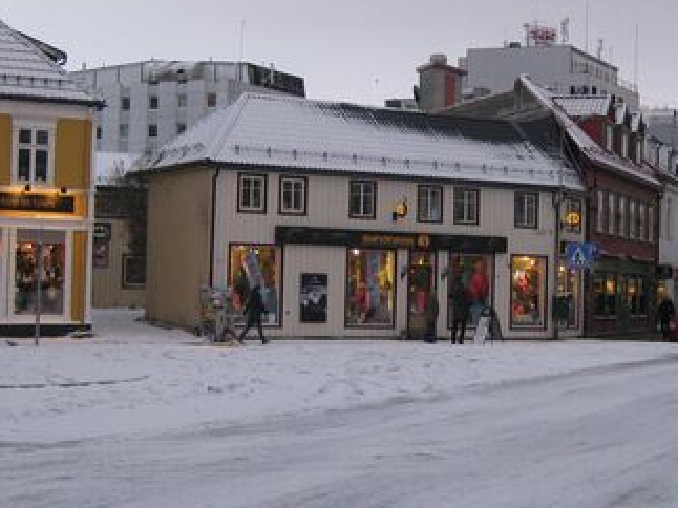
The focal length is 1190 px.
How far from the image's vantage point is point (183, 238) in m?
40.6

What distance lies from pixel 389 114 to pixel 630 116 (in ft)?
48.3

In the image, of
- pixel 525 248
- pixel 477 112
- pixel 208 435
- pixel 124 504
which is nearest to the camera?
pixel 124 504

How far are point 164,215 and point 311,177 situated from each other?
6.31 meters

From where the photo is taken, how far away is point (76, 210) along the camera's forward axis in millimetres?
34832

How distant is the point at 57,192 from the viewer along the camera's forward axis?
3450 cm

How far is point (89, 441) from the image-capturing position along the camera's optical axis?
13.7m

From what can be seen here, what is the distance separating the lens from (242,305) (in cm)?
3945

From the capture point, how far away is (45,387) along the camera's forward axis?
19.0 m

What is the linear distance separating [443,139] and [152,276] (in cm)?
1174

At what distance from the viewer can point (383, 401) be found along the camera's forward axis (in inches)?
736

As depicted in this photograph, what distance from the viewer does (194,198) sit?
39700mm

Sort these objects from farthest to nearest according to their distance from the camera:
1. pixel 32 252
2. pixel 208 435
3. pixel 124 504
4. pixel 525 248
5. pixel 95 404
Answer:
pixel 525 248, pixel 32 252, pixel 95 404, pixel 208 435, pixel 124 504

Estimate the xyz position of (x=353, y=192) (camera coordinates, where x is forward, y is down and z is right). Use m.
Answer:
(40.37, -2.08, 0.51)

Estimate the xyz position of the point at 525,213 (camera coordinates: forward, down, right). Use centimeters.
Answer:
(4366, -151, 688)

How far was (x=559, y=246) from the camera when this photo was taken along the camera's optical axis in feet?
145

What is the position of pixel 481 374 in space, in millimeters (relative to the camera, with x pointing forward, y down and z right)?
(23824, 2426, 2871)

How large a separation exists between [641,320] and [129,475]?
45288 mm

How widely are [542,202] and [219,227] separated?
12.8 m

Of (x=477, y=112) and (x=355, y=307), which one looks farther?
(x=477, y=112)

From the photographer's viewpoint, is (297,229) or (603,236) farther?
(603,236)

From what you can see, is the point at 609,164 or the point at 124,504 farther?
the point at 609,164

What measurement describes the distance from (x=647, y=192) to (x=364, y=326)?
20637mm
